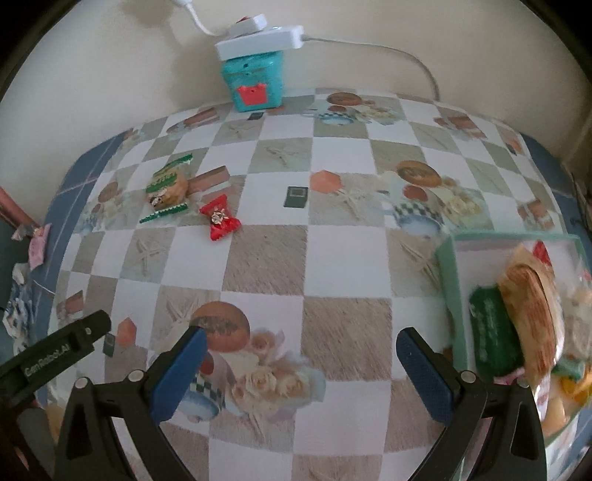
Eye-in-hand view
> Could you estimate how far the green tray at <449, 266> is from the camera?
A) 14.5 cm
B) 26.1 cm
A
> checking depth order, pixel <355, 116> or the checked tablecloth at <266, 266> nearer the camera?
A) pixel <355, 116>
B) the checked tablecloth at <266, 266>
B
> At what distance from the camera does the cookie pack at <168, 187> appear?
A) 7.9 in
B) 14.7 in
A
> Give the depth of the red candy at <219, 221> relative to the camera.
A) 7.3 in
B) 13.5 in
A
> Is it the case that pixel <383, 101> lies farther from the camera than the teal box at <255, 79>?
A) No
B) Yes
B
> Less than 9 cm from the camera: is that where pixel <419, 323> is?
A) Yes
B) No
B
